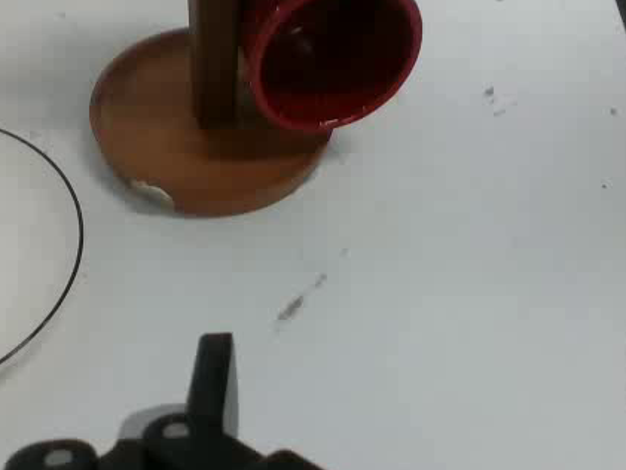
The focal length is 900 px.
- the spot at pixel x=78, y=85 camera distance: 56.3 centimeters
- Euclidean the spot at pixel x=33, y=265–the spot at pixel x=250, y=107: 15.8 centimeters
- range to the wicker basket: no wicker basket visible
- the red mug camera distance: 54.3 centimeters
